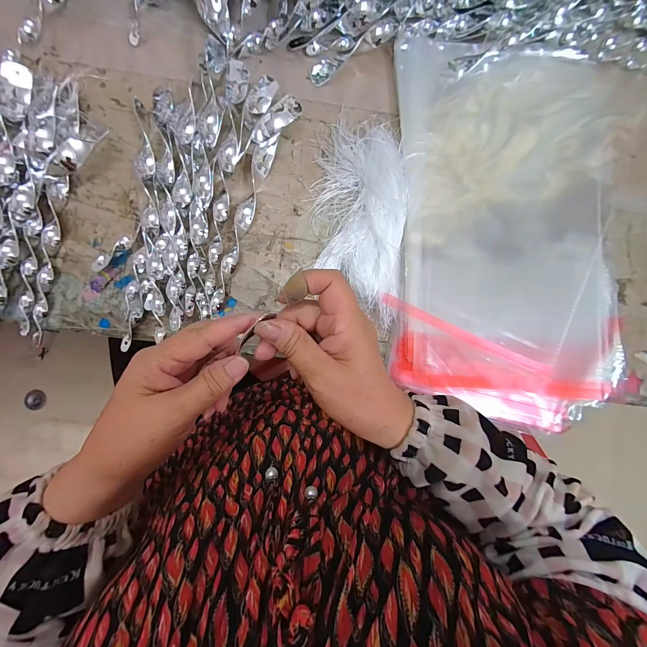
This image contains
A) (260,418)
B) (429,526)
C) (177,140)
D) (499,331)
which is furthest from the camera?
(499,331)

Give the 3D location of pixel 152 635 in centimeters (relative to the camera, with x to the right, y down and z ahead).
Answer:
(-8.3, 15.2, 14.5)

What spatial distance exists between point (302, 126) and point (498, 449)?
1.319ft

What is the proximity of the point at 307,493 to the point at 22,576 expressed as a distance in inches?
6.83

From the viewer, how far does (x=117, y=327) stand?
0.328 m

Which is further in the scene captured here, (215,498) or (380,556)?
(215,498)

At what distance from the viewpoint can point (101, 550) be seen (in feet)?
0.660

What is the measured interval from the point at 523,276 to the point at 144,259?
430 millimetres

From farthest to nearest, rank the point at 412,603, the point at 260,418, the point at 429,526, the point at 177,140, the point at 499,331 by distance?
the point at 499,331 → the point at 177,140 → the point at 260,418 → the point at 429,526 → the point at 412,603

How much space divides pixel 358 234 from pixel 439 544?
288mm

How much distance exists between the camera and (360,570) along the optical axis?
0.167 metres

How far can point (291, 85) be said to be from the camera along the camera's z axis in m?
0.372

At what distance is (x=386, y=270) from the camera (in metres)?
0.339

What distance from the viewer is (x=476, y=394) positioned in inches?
13.30

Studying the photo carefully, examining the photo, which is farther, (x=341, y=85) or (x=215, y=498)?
(x=341, y=85)

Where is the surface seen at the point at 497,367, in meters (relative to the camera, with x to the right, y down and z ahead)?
(0.200, 0.051, 0.343)

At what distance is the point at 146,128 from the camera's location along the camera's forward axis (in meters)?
0.352

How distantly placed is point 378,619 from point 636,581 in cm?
19.4

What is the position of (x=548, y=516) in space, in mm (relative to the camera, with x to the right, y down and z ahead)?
(169, 146, 225)

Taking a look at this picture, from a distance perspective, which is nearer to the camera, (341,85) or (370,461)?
(370,461)

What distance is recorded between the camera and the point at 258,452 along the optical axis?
0.248m

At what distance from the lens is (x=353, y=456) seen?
0.250 m

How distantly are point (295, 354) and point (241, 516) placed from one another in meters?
0.113
